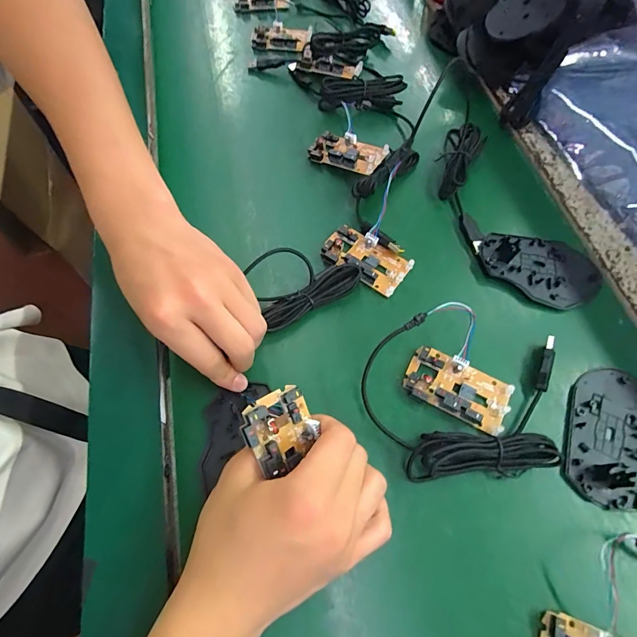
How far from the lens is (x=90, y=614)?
0.196 metres

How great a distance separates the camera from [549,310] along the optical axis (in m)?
0.332

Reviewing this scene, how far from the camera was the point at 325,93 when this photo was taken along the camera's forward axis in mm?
437

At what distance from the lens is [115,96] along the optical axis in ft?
0.853

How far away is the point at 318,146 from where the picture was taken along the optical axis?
1.312 ft

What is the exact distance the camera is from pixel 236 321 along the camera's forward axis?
0.774ft

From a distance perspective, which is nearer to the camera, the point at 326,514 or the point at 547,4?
the point at 326,514

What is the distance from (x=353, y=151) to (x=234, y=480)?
34.9 cm

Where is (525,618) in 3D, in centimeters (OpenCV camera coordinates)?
(13.0, 19.0, 22.2)

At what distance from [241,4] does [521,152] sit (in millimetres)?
453

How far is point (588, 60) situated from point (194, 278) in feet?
1.751

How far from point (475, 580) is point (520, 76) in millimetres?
537

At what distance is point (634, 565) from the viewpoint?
0.244m

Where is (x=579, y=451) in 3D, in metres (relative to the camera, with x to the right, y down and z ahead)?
(0.195, 0.101, 0.274)

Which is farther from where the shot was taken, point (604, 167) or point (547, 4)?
point (547, 4)

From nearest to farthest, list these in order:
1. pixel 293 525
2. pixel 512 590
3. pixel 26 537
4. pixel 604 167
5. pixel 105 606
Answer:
1. pixel 293 525
2. pixel 105 606
3. pixel 512 590
4. pixel 26 537
5. pixel 604 167

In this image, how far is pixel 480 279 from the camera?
345 mm

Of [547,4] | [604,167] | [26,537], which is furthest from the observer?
[547,4]

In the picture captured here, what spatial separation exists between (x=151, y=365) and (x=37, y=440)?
0.518ft

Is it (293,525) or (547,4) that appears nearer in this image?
(293,525)

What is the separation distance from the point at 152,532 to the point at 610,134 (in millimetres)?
569

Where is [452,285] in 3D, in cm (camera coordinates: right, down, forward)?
(12.1, -2.9, 34.0)

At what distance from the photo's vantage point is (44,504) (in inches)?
12.86
